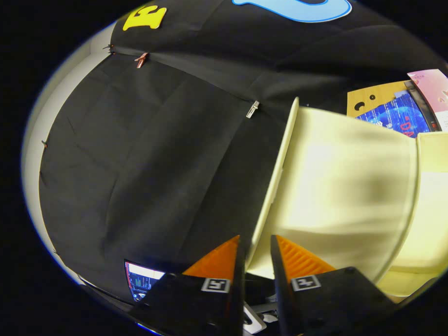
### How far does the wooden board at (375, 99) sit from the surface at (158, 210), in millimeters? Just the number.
1047

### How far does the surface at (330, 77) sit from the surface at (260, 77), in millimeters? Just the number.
327

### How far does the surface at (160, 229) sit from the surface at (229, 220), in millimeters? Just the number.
344

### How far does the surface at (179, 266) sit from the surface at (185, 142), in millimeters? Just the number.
721

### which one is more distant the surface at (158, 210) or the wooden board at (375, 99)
surface at (158, 210)

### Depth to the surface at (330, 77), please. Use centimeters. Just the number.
46.3

